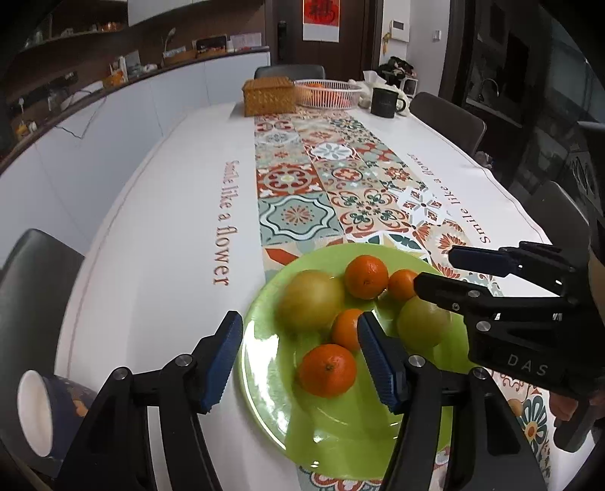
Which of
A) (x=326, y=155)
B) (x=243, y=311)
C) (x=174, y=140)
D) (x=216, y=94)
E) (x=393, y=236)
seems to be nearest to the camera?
(x=243, y=311)

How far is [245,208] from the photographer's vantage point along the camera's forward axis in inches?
12.18

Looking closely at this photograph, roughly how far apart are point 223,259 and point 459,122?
31.34 inches

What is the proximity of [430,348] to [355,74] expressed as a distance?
2.406 meters

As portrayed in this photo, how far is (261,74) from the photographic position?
0.881 meters

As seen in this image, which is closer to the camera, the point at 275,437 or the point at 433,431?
the point at 433,431

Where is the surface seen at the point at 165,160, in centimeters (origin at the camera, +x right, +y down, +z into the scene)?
(-30.9, -22.2, 43.6)

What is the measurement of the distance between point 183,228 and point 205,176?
0.445 feet

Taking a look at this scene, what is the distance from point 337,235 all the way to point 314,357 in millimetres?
160

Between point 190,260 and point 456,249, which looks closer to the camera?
point 456,249

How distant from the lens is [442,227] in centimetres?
29.0

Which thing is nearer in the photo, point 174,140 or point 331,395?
point 331,395

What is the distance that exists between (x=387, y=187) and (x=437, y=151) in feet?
0.976

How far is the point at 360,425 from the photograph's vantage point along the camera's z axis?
0.463 feet

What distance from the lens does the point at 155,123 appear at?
124.3 centimetres

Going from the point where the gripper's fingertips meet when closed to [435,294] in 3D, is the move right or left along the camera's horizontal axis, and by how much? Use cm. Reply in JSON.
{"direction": "right", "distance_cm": 8.1}

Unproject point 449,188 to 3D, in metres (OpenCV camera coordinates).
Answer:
(0.283, -0.131, 0.362)

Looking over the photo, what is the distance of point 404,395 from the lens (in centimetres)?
6.4

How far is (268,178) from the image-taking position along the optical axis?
0.357 metres

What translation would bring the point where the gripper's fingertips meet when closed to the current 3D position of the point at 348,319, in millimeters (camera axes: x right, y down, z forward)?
(37, 13, 40)

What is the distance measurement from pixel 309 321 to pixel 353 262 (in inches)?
2.67

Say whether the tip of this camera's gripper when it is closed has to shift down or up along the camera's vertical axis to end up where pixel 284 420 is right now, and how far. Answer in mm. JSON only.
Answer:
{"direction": "down", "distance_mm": 83}

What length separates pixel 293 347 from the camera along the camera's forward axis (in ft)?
0.598

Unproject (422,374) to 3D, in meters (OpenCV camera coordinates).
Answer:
(0.044, 0.042, 0.068)

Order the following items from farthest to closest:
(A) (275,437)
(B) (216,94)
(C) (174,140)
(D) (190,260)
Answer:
(B) (216,94)
(C) (174,140)
(D) (190,260)
(A) (275,437)

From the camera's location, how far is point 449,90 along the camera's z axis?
113.1 cm

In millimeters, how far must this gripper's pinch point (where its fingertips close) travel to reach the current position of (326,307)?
47
